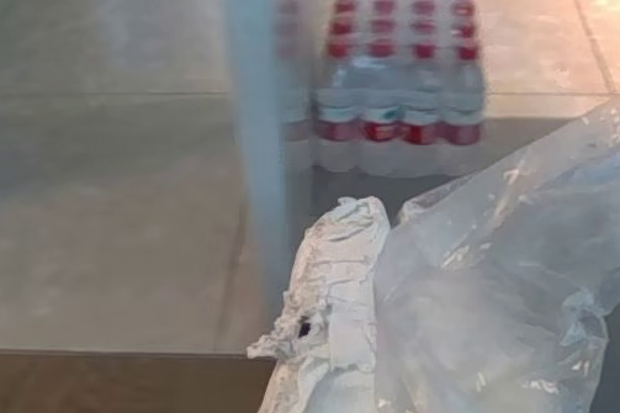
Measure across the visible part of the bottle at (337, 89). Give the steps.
Actual span ≈ 20.2 cm
Opposite edges: (335, 172), (339, 38)
Apparent span = √((339 - 335)² + (172 - 38)²) = 134 px
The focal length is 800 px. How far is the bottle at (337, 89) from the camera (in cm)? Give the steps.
Distance = focal length · actual span / apparent span = 800 · 20.2 / 134 = 120.6 cm
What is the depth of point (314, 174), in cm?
124.9
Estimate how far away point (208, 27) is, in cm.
164.0
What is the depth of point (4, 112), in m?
1.42
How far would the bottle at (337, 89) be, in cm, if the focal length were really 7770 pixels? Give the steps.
Distance = focal length · actual span / apparent span = 7770 · 20.2 / 134 = 1171.3 cm
